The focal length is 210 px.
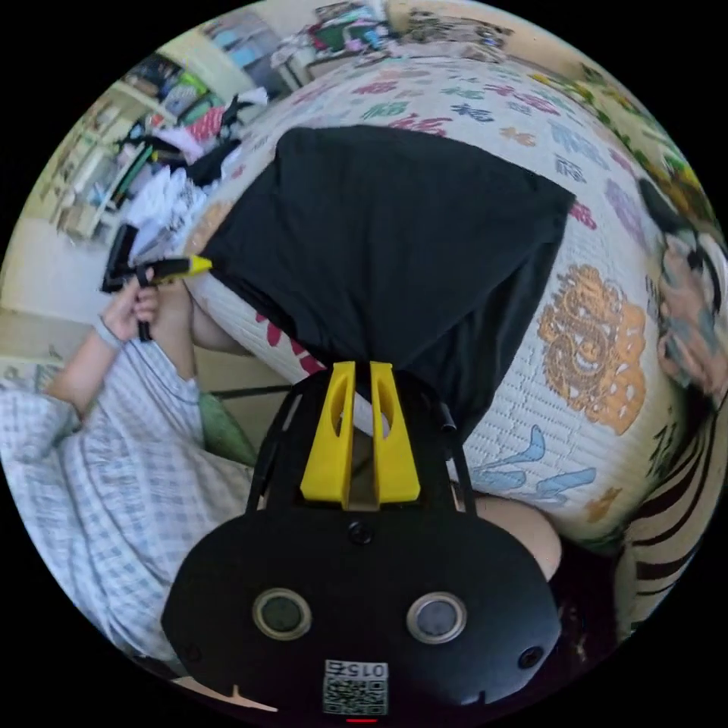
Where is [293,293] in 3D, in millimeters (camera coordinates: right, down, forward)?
(-85, -93, 245)

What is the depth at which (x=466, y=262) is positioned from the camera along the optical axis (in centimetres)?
18.2

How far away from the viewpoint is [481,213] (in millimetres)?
176

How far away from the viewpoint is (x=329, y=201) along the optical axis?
0.770 ft

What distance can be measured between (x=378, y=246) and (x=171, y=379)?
37.6 cm

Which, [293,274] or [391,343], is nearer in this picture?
[391,343]

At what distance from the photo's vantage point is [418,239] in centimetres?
19.8

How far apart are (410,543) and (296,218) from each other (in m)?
0.35

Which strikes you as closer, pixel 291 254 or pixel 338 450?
pixel 338 450

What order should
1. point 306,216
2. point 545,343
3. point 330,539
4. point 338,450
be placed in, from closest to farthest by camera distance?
point 330,539, point 338,450, point 545,343, point 306,216

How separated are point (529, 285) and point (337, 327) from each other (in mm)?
205

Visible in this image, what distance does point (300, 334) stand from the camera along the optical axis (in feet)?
0.78

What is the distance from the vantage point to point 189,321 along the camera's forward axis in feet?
1.24

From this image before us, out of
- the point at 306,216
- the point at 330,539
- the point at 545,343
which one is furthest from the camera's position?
the point at 306,216

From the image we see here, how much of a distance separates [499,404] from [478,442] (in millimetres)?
41

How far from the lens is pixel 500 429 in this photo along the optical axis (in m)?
0.17

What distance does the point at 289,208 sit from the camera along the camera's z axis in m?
0.26

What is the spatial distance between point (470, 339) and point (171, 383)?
0.43m

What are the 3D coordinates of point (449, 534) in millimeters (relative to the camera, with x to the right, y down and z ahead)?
(22, 42, 43)

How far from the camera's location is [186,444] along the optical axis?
0.21 meters

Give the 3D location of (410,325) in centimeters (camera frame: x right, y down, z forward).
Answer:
(4.6, -4.2, 19.7)

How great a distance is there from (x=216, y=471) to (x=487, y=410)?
0.980 feet

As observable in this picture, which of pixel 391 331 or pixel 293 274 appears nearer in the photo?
pixel 391 331
